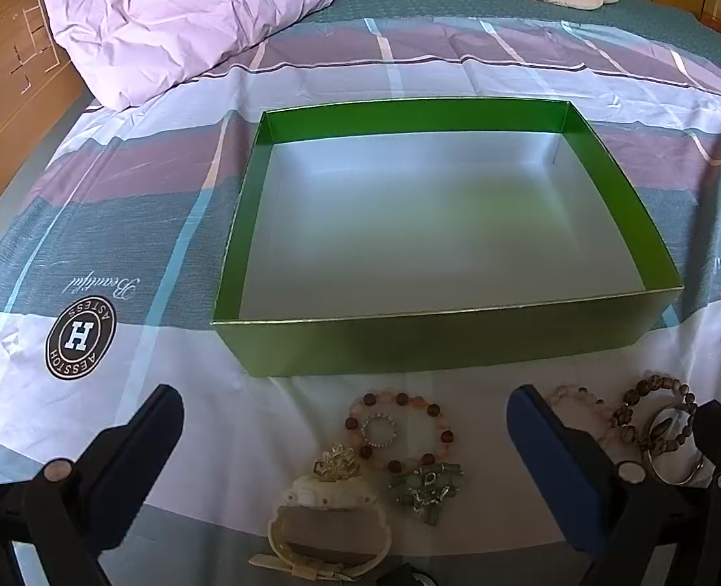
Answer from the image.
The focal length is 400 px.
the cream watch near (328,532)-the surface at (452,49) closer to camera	The cream watch near (328,532)
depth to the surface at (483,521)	19.2 centimetres
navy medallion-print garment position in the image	Navy medallion-print garment not found
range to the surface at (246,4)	51.3 centimetres
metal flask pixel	No metal flask visible
